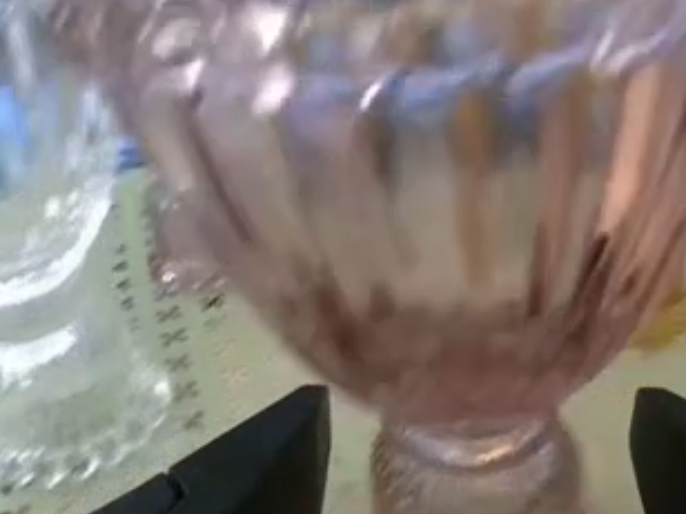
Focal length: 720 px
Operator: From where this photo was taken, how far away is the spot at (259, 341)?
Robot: Its depth is about 6.7 in.
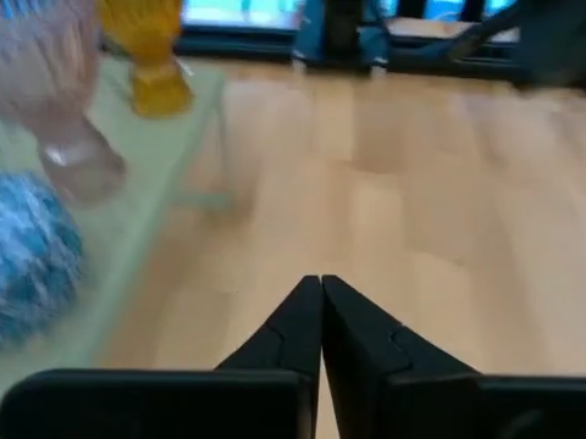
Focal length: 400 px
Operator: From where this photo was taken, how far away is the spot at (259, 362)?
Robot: Its depth is about 2.4 in.
